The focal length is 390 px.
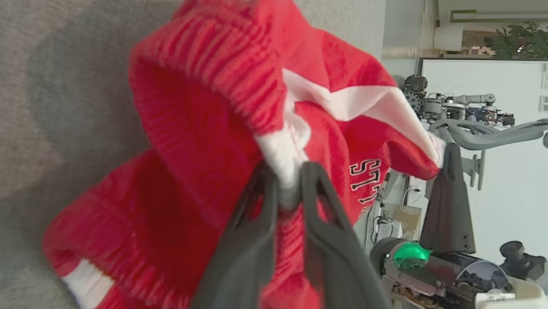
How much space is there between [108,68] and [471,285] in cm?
23.5

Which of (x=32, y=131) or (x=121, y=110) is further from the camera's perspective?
(x=121, y=110)

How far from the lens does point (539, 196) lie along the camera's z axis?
3.112 metres

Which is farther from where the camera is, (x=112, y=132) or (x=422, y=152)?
(x=422, y=152)

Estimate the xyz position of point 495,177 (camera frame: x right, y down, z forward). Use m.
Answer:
(1.893, 0.195, 3.240)

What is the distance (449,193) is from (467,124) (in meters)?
2.262

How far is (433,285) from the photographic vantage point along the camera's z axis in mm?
249

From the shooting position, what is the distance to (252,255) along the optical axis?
7.5 cm

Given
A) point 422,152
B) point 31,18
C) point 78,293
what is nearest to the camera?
point 31,18

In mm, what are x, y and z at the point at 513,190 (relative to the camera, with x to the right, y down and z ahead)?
(2028, 306, 3188)

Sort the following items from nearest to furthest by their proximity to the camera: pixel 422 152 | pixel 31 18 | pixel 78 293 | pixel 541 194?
pixel 31 18 < pixel 78 293 < pixel 422 152 < pixel 541 194

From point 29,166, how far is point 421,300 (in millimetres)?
245

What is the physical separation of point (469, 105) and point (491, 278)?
2.970 m

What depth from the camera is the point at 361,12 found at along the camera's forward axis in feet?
1.362

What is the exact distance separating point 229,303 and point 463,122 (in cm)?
251.2

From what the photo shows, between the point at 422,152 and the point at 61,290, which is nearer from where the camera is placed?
the point at 61,290

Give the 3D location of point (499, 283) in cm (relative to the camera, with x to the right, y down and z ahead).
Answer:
(14.4, 8.2, 24.0)

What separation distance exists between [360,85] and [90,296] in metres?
0.193

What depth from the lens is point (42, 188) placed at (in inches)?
4.27

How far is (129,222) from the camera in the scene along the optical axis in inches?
4.33

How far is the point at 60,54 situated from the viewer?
0.104 meters

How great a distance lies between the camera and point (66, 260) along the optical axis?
0.113 m

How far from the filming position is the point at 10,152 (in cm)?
9.8
